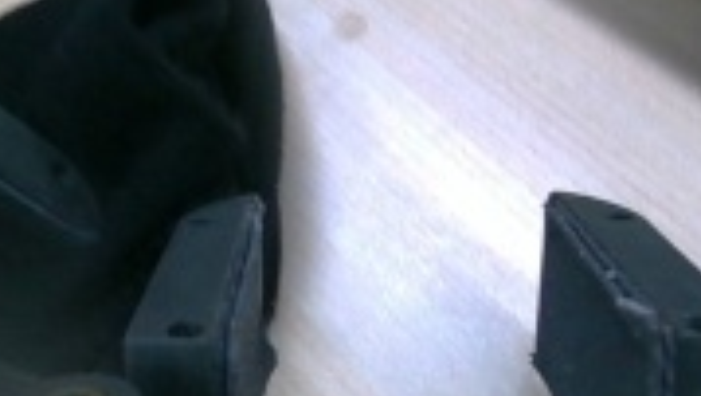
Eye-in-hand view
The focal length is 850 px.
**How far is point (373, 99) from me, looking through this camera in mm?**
Close to 153 millimetres.

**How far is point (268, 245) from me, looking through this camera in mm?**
Close to 141 millimetres.

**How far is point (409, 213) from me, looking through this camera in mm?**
Close to 143 millimetres.

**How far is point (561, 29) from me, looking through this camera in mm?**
Close to 153 millimetres.

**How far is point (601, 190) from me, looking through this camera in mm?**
Close to 139 millimetres.

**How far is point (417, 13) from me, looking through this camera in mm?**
Close to 159 millimetres.

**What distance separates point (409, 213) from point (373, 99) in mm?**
Somewhere around 23 millimetres.

